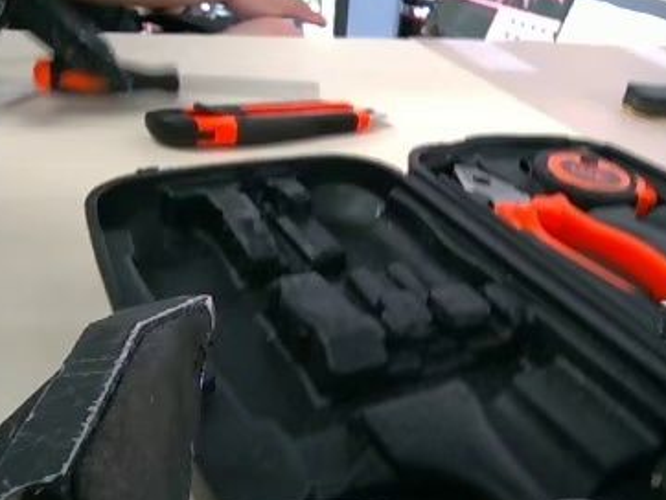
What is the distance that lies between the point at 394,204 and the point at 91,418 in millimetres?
276

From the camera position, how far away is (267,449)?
194mm

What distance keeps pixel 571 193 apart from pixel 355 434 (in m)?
0.207

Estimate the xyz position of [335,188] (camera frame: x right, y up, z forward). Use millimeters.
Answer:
(2, 30, 352)

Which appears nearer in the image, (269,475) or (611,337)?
(269,475)

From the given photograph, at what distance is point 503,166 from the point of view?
38.2 cm

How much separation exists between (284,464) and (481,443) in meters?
0.054

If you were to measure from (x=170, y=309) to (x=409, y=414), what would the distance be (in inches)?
5.11

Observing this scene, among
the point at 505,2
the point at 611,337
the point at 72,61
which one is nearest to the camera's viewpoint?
the point at 611,337

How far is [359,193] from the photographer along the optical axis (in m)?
0.349

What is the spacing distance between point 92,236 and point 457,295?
13.6 cm

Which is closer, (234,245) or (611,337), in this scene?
(611,337)

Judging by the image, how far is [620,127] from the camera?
0.568 m

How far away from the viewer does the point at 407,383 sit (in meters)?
0.232

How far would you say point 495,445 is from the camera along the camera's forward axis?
0.194 m

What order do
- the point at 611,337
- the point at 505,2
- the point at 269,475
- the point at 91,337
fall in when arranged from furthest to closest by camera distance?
1. the point at 505,2
2. the point at 611,337
3. the point at 269,475
4. the point at 91,337

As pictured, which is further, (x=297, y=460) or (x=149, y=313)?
(x=297, y=460)

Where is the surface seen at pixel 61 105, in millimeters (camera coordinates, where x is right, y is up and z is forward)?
(-171, 91, 478)

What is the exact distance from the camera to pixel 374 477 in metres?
0.188

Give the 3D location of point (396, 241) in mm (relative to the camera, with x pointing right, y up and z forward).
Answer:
(27, 4, 310)

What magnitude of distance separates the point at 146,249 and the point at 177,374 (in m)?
0.215

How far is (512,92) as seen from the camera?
63.2 centimetres

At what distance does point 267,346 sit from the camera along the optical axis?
24.8 cm
